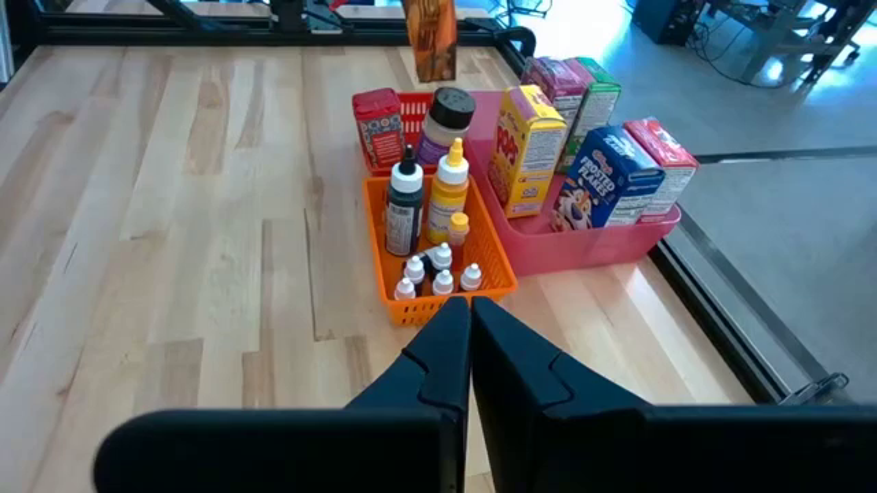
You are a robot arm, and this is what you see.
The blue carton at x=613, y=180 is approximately 3 inches in width.
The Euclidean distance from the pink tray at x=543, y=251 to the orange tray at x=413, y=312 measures 6 inches.
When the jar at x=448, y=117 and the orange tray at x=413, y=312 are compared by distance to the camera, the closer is the orange tray.
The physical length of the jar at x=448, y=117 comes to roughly 3 inches.
